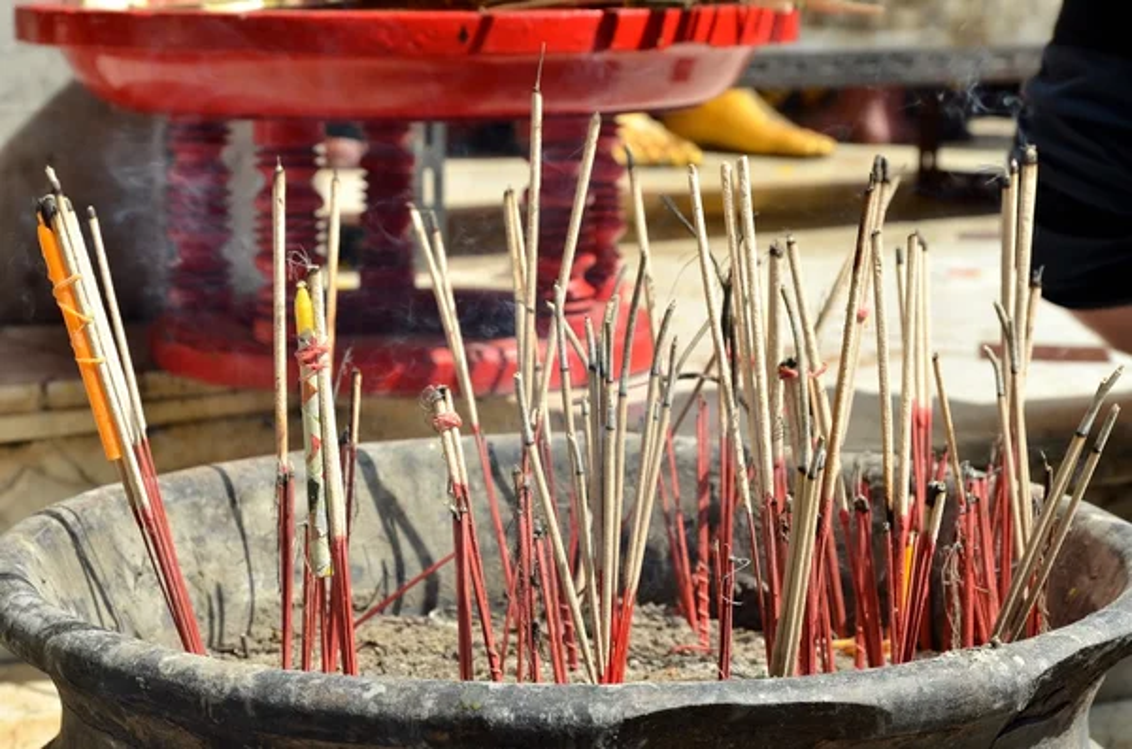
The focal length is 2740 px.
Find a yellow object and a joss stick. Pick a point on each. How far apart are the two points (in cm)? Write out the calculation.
Yellow object: at (80, 340), depth ≈ 128.7 cm
Joss stick: at (723, 385), depth ≈ 140.0 cm
Offset in the image plane ≈ 30.9 cm
Depth offset = 140.0 − 128.7 = 11.3 cm
Total distance = √(offset in the image plane² + depth offset²) = √(30.9² + 11.3²) = 32.9 cm
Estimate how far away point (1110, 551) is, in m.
1.352
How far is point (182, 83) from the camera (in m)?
1.883
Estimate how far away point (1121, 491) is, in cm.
205.3
